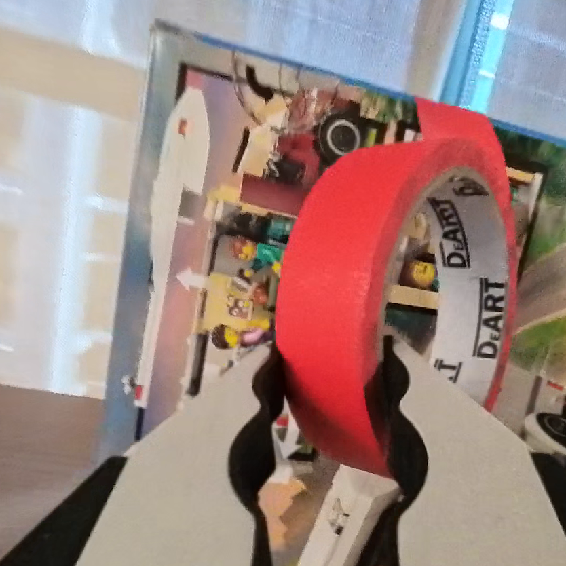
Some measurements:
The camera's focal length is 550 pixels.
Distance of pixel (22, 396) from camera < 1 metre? yep
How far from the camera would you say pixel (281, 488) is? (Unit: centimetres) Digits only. 20.4
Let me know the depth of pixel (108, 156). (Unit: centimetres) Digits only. 62.7
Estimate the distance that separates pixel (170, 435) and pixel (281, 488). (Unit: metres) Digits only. 0.121
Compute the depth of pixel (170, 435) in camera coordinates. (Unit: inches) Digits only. 3.8
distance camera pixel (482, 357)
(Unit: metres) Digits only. 0.182
